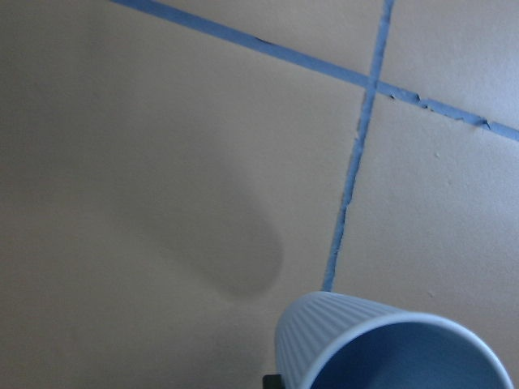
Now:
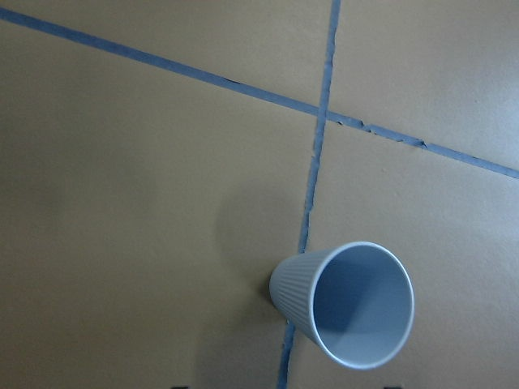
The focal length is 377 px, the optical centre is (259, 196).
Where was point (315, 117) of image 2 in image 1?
[362, 90]
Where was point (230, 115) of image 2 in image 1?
[260, 86]
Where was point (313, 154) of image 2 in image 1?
[357, 135]
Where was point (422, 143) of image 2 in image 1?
[485, 122]
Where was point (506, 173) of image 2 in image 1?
out of view
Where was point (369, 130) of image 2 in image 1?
[425, 106]
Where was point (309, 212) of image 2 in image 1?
[346, 207]
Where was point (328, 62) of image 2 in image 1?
[384, 18]
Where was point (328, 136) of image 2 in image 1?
[377, 113]
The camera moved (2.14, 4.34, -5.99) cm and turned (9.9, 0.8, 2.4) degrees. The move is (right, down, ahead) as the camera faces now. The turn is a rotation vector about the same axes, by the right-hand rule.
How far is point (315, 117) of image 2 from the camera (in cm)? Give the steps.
Match in image 1: (362, 90)
Lens distortion: small
Without the rotation = (362, 90) rotated by (-9.9, -0.8, -2.4) degrees = (350, 154)
Parallax in y = 154 - 117 = 37 px
Pixels from centre = 154 - 196 = -42 px
Depth = (focal length × move down - pixels from centre × move ahead) / parallax = (377 × 4.34 - (-42) × (-5.99)) / 37 = (1636.18 - 251.58) / 37 = 1384.6 / 37 = 37.4 cm
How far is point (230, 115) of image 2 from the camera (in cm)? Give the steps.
Match in image 1: (260, 86)
Lens distortion: small
Without the rotation = (260, 86) rotated by (-9.9, -0.8, -2.4) degrees = (252, 154)
Parallax in y = 154 - 115 = 39 px
Pixels from centre = 154 - 196 = -42 px
Depth = (focal length × move down - pixels from centre × move ahead) / parallax = (377 × 4.34 - (-42) × (-5.99)) / 39 = (1636.18 - 251.58) / 39 = 1384.6 / 39 = 35.5 cm
